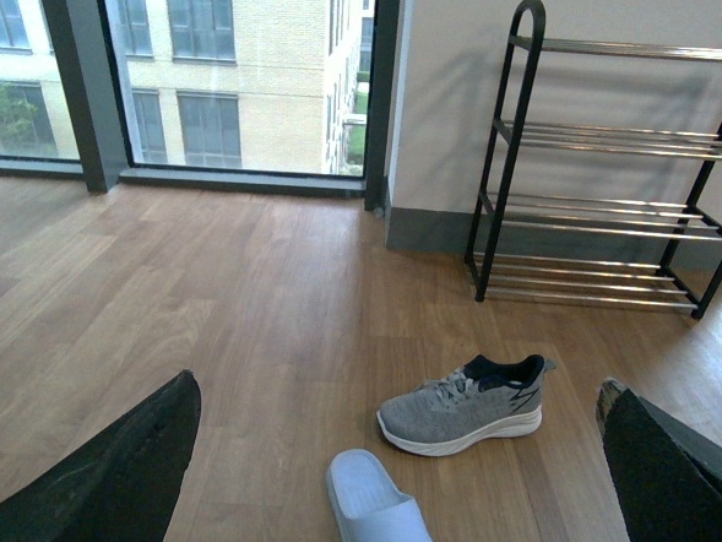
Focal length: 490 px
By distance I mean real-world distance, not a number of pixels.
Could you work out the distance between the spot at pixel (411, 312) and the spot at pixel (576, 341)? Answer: 12.8 inches
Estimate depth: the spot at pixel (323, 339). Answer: 36.4 inches
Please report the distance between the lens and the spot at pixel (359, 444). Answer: 27.9 inches
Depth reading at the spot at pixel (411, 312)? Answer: 40.1 inches
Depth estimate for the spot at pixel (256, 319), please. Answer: 38.4 inches
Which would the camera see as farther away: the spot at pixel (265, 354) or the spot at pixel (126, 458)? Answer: the spot at pixel (265, 354)
